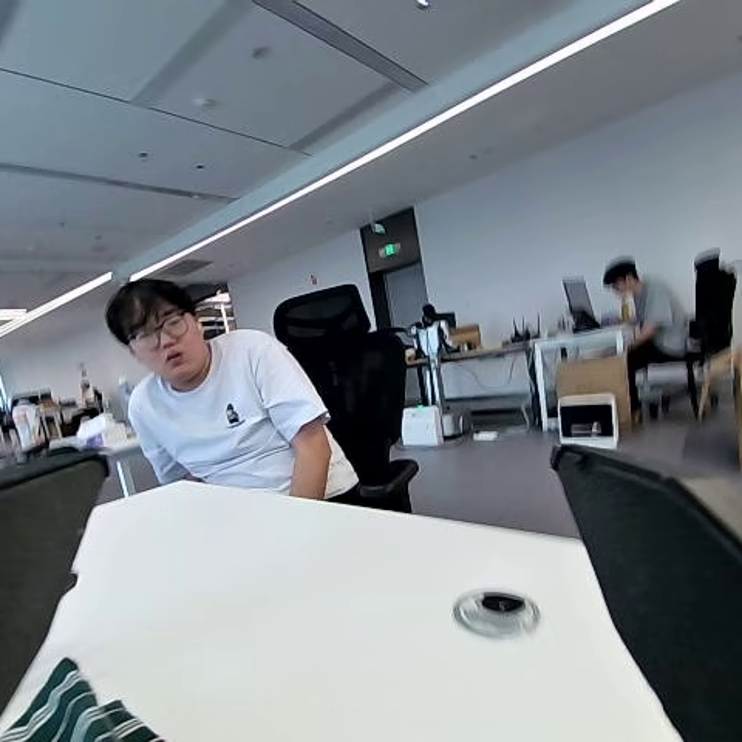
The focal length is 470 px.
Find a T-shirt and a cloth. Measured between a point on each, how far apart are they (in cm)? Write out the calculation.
T-shirt: at (224, 432), depth ~ 106.0 cm
Cloth: at (64, 711), depth ~ 29.2 cm
Gap in the image plane ~ 16.3 cm
Depth gap = 106.0 - 29.2 = 76.8 cm
Straight-line distance = sqrt(gap in the image plane**2 + depth gap**2) = sqrt(16.3**2 + 76.8**2) = 78.5 cm
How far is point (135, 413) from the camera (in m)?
1.13
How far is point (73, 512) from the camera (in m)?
0.08
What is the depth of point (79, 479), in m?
0.09
